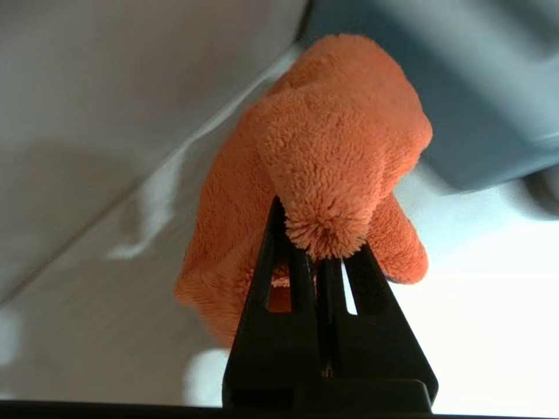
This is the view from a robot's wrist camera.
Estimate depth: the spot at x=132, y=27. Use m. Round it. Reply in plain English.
The distance from the camera to the spot at x=132, y=27 is 0.13 metres.

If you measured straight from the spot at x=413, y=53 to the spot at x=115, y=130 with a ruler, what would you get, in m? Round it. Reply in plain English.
A straight line from the spot at x=413, y=53 to the spot at x=115, y=130 would be 0.16 metres long.

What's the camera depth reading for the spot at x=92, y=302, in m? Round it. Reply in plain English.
As far as I can tell, the spot at x=92, y=302 is 0.22 metres from the camera.

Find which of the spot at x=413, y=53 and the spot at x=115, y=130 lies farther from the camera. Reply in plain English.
Between the spot at x=115, y=130 and the spot at x=413, y=53, the one that lies farther from the camera is the spot at x=413, y=53.

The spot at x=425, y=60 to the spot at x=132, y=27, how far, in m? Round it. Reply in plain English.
The distance from the spot at x=425, y=60 to the spot at x=132, y=27 is 0.15 metres.

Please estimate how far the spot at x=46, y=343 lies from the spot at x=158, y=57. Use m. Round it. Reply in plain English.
From the spot at x=46, y=343 to the spot at x=158, y=57 it is 0.17 metres.

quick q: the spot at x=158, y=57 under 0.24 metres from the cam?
yes

